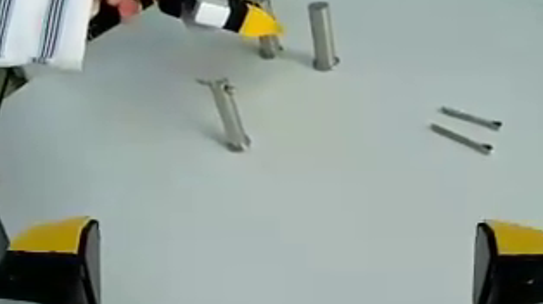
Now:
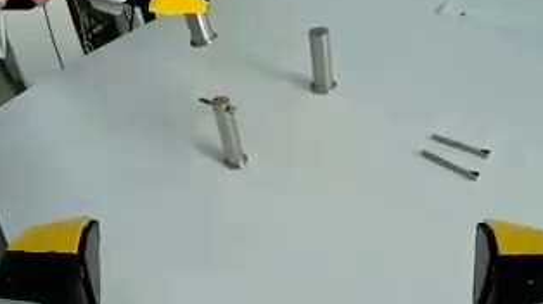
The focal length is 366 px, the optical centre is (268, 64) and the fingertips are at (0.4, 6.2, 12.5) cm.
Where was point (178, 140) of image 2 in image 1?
[182, 126]
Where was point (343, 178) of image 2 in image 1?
[349, 157]
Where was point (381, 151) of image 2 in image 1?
[385, 129]
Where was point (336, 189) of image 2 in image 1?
[342, 168]
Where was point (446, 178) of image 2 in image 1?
[456, 152]
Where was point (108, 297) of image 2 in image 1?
[107, 297]
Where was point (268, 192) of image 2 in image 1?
[272, 176]
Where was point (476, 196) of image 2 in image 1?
[488, 169]
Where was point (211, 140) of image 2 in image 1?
[213, 124]
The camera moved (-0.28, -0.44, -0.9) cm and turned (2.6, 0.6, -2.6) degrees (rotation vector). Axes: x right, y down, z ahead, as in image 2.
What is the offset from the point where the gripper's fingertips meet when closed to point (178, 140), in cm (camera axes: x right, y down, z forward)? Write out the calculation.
Match in image 1: (182, 126)
Lens distortion: small
Corrected for the turn = (182, 126) rotated by (-2.6, -0.6, 2.6) degrees = (174, 139)
Shift in x = 174 − 178 = -4 px, too small to triangulate
Estimated depth ≈ 32.8 cm
Right of the camera ≈ -8.4 cm
Down from the camera ≈ 7.1 cm
From the fingertips = (right, down, depth) − fingertips = (-8.4, 7.1, 32.8) − (0.4, 6.2, 12.5) = (-8.8, 0.9, 20.3) cm
Between the fingers? no
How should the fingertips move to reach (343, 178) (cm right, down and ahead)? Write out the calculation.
Match in image 1: (349, 157)
Lens distortion: small
Corrected for the turn = (349, 157) rotated by (-2.6, -0.6, 2.6) degrees = (341, 178)
Shift in x = 341 − 343 = -2 px, too small to triangulate
Estimated depth ≈ 26.0 cm
Right of the camera ≈ 5.5 cm
Down from the camera ≈ 8.6 cm
From the fingertips = (right, down, depth) − fingertips = (5.5, 8.6, 26.0) − (0.4, 6.2, 12.5) = (5.1, 2.4, 13.5) cm
Between the fingers? no
